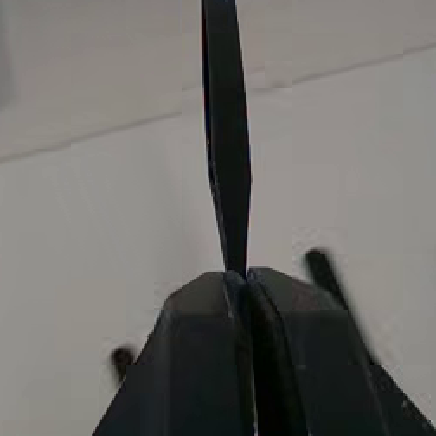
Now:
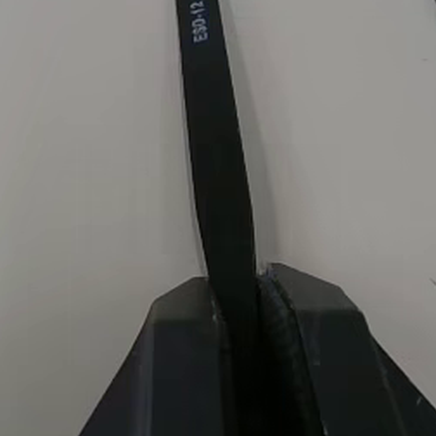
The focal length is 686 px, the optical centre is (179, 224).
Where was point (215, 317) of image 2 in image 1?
on the gripper
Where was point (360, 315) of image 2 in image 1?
on the gripper
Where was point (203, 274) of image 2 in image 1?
on the gripper
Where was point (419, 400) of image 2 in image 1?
on the gripper
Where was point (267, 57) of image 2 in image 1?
out of view
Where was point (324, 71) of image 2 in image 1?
out of view
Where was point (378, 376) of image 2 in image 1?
on the gripper
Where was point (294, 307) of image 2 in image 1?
on the gripper
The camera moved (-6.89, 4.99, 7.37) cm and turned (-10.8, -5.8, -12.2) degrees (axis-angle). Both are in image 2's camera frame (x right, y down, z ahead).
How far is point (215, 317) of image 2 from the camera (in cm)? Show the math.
Match in image 1: it moves with the camera, so can't triangulate
Depth ≈ 7.5 cm
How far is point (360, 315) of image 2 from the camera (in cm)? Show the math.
Match in image 1: it moves with the camera, so can't triangulate
Depth ≈ 7.5 cm
